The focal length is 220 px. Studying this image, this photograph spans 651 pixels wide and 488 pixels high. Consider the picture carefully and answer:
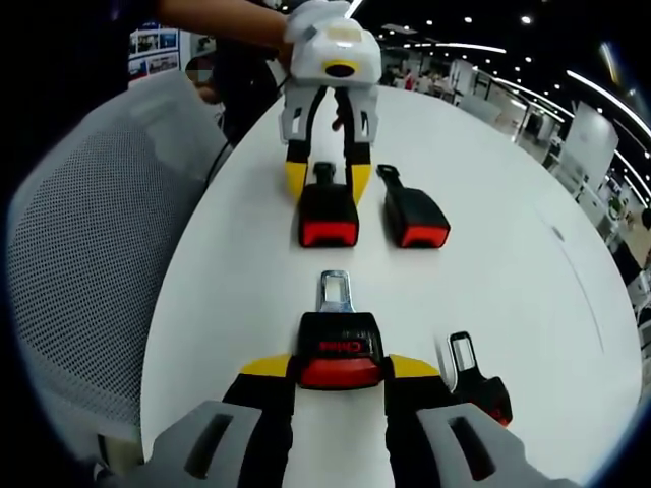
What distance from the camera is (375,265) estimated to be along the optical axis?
0.610 feet

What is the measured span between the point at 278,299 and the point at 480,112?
1.81 meters

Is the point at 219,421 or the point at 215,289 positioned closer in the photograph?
the point at 219,421

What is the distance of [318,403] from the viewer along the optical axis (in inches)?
4.51

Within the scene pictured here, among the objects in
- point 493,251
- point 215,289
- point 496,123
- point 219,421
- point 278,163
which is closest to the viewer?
point 219,421

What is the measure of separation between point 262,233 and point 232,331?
0.10 m

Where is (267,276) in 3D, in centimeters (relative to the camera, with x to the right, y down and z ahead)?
(-5.5, 2.0, 17.3)

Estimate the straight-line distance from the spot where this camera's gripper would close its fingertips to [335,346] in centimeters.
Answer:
2.3

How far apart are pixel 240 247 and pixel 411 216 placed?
15.9 cm

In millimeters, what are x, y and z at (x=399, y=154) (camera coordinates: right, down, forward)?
(116, -174, 341)

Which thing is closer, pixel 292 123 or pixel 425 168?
pixel 292 123

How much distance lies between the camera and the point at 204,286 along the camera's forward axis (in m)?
0.16

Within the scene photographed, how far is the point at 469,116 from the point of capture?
34.80 inches

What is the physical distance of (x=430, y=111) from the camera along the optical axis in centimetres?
70.3

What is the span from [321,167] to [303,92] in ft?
0.39

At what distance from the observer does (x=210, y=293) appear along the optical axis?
158 mm

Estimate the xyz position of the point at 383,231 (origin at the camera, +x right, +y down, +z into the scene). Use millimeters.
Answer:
(51, -21, 213)

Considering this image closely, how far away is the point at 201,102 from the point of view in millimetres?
251

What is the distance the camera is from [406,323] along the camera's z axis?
152mm

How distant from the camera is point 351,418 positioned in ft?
0.35

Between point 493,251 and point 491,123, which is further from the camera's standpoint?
point 491,123

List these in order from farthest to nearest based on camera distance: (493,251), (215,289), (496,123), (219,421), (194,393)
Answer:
(496,123)
(493,251)
(215,289)
(194,393)
(219,421)

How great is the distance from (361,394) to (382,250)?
0.415 ft

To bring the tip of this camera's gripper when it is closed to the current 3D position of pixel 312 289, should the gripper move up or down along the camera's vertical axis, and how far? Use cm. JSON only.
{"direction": "up", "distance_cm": 3.3}

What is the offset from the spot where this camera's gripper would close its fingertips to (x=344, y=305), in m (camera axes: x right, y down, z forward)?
(0.004, -0.024, 0.026)

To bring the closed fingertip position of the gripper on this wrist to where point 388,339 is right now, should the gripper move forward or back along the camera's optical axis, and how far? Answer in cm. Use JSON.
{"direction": "forward", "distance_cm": 1.9}

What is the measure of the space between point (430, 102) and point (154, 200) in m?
1.33
